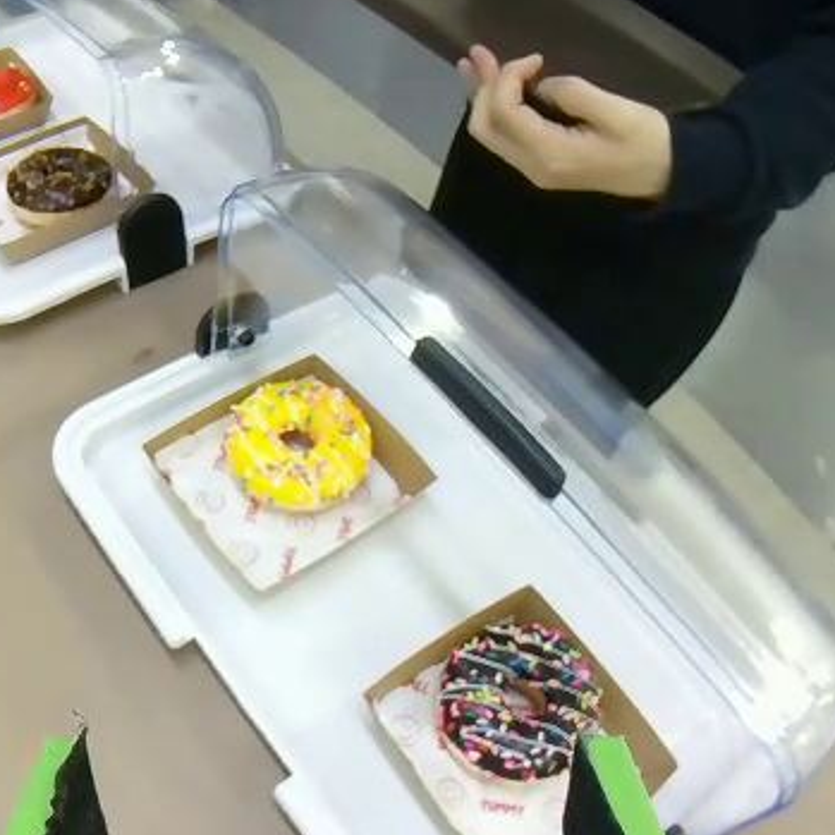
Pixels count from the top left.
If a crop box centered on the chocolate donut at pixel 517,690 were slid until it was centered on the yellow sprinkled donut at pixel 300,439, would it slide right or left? left
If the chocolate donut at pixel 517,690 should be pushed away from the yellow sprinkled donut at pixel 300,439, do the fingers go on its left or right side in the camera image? left
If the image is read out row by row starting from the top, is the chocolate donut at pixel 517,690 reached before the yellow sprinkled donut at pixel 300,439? no
